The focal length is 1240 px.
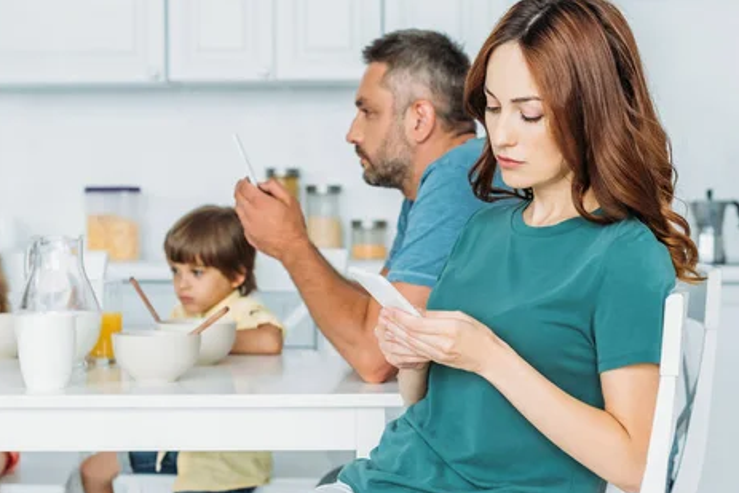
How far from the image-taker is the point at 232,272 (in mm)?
2574

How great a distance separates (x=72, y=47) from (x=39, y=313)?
2.05 m

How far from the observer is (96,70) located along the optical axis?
3.59 meters

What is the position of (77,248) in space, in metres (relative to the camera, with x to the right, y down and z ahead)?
(-0.44, 0.00, 1.85)

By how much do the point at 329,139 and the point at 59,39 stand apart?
871 millimetres

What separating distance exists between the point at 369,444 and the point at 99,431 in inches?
14.0

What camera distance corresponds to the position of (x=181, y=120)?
3.91 m

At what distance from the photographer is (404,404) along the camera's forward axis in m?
1.63

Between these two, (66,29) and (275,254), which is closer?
(275,254)

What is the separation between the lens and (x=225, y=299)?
2.52 m

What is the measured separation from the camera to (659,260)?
1374 millimetres

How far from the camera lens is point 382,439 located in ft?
5.11

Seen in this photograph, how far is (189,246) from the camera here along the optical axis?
8.38ft

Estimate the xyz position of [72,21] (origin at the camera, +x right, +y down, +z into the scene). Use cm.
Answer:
(-86, -65, 357)

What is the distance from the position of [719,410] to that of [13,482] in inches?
75.4

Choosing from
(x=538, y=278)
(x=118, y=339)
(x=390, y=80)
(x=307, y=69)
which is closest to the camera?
(x=538, y=278)

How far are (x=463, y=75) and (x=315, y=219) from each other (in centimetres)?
155

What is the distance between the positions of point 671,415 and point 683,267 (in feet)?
0.91

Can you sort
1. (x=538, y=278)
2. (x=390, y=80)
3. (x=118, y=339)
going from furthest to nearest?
(x=390, y=80) > (x=118, y=339) > (x=538, y=278)

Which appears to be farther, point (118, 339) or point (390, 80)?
point (390, 80)

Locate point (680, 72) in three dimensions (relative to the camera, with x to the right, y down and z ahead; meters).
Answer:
(0.97, -0.54, 3.83)

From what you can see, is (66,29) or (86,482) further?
(66,29)

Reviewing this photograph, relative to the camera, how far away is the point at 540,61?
1413 mm
